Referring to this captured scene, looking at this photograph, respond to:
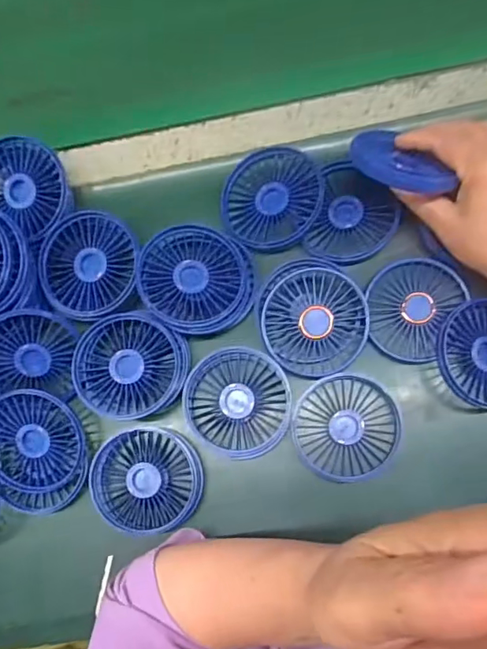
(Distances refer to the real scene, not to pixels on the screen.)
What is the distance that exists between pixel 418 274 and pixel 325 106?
0.551 feet

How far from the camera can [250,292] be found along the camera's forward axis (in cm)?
43.3

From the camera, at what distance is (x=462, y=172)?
15.06 inches

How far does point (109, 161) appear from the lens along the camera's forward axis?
1.583 ft

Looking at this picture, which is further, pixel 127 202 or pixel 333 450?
pixel 127 202

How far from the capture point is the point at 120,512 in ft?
1.31

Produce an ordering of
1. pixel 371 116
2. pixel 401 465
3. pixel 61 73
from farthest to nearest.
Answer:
pixel 61 73
pixel 371 116
pixel 401 465

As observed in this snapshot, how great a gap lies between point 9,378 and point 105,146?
0.747 feet

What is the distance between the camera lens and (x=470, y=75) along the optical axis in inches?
18.02

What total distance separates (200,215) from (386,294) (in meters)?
0.17

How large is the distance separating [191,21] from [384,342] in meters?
0.35

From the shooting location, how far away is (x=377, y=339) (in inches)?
16.59

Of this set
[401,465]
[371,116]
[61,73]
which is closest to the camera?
[401,465]

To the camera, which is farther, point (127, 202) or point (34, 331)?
point (127, 202)

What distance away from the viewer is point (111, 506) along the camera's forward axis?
0.40 m

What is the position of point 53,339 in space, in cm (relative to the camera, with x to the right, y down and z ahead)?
(-16.0, 1.5, 42.5)

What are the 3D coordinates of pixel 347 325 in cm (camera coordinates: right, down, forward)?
(8.6, 0.4, 42.1)

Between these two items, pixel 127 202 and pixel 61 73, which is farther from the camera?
pixel 61 73

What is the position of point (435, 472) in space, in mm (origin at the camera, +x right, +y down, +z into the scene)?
(159, 125, 401)

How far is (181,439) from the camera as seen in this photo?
0.41 m

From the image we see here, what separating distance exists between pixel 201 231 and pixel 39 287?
146mm

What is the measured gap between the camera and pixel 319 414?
16.48 inches

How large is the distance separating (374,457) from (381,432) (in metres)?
0.02
